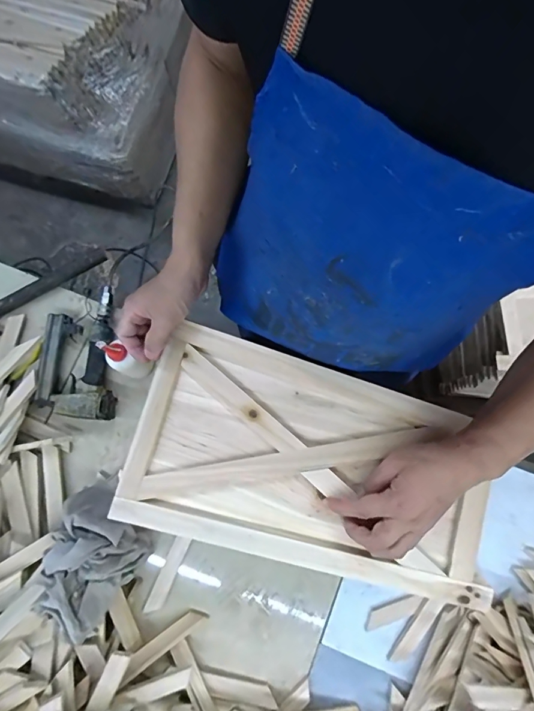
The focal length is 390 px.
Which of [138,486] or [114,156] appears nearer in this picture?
[138,486]

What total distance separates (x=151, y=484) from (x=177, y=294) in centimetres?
23.1

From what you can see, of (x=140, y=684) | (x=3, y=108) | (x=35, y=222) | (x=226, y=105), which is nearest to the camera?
(x=226, y=105)

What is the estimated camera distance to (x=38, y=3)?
3.628 ft

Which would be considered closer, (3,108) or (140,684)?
(140,684)

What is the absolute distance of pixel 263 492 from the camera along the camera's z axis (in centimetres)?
47.6

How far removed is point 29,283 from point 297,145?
671 millimetres

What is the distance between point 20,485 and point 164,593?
0.31 meters

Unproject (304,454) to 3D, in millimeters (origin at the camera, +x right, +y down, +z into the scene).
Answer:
(46, 120, 470)

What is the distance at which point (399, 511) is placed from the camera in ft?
1.33

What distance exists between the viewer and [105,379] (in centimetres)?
69.8

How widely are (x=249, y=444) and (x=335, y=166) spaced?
13.11 inches

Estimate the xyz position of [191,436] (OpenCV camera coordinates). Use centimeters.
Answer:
(-9.6, 10.3, 49.0)

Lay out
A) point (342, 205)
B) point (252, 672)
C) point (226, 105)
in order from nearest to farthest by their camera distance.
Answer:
point (342, 205) < point (226, 105) < point (252, 672)

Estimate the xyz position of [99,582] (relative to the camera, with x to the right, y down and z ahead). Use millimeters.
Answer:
(-252, 342, 583)

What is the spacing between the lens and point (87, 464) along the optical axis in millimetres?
696

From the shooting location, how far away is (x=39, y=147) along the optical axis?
1230mm

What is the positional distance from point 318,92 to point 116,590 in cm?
69.8

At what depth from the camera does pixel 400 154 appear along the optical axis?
23.4 centimetres

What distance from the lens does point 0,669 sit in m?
0.53

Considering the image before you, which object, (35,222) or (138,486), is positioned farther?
(35,222)

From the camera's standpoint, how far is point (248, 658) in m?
0.65

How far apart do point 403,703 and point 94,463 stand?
644mm
